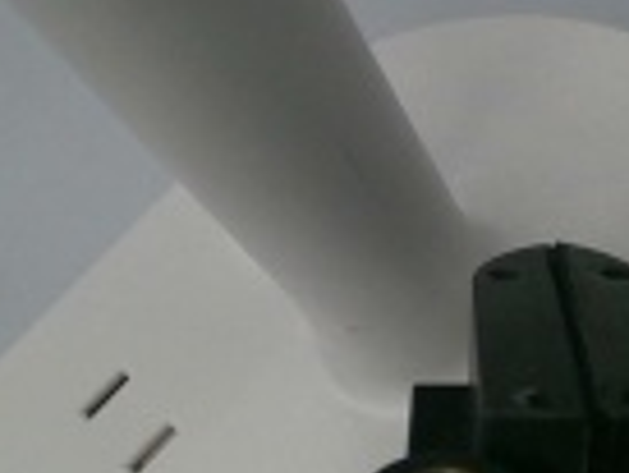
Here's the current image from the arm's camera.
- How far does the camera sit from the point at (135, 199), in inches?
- 8.1 inches
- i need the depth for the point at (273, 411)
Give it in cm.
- 13.0 centimetres
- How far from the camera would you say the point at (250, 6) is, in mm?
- 77 millimetres
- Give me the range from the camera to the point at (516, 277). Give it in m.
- 0.093 metres
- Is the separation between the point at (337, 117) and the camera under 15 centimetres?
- Yes
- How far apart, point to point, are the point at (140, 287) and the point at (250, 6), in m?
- 0.081 metres
